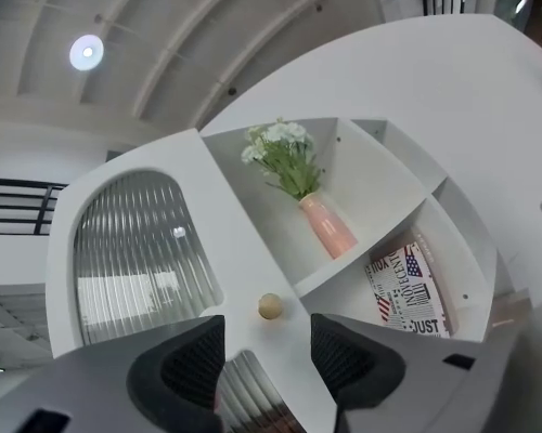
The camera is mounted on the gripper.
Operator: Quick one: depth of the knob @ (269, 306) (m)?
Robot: 0.114 metres
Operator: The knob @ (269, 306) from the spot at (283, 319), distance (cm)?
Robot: 2.6 centimetres
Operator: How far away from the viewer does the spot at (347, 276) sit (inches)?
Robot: 16.4 inches
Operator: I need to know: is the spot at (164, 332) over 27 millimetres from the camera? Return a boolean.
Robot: true
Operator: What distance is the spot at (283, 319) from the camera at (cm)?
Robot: 12.4 centimetres
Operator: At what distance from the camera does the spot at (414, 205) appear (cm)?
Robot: 26.7 centimetres
